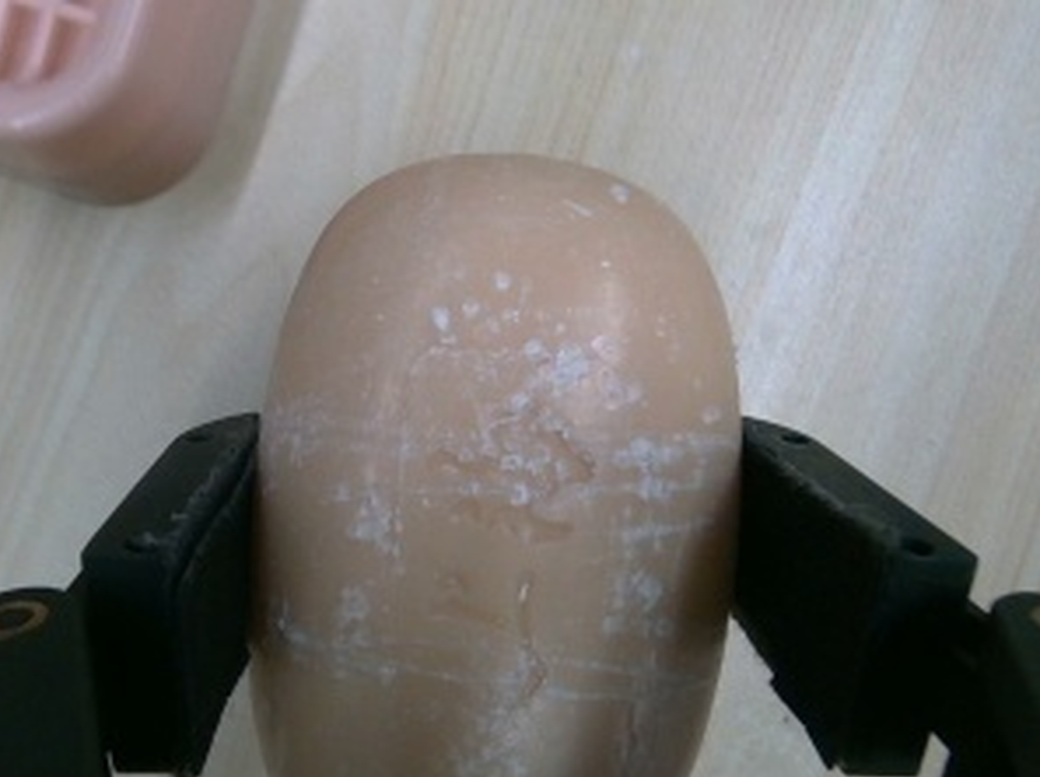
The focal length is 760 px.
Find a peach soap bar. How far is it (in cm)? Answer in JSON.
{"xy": [498, 421], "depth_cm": 7.3}
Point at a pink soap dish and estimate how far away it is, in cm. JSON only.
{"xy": [61, 89], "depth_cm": 11.0}
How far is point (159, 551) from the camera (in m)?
0.067
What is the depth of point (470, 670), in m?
0.073
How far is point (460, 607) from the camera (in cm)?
7.3
